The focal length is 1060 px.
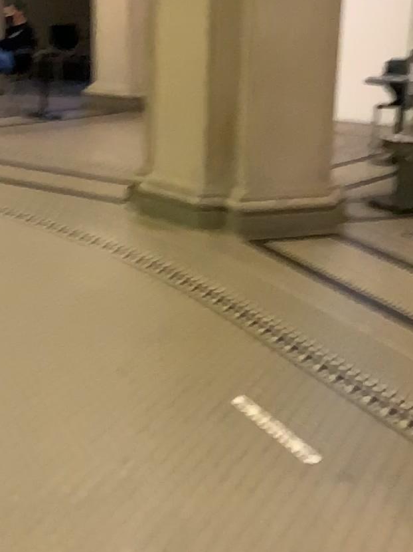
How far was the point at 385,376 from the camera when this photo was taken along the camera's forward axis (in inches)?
164

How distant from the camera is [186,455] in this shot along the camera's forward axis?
343cm

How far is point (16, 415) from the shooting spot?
12.1 ft

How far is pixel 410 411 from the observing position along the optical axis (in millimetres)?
3852

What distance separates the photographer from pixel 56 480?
323cm

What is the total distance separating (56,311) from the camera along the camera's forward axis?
4.76m
